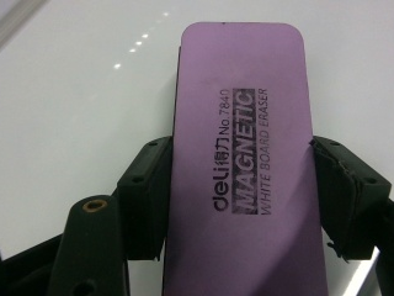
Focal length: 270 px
Q: Relative to the camera, is the spot at (372, 116) nearer than the purple eraser at (244, 162)?
A: No
B: Yes
A: A
Q: Is it the spot at (360, 207) or the spot at (297, 42) that's closer to the camera?
A: the spot at (297, 42)
B: the spot at (360, 207)
A: B
Q: The spot at (307, 143) or the spot at (383, 84), which one's closer?
A: the spot at (383, 84)
B: the spot at (307, 143)
A: B
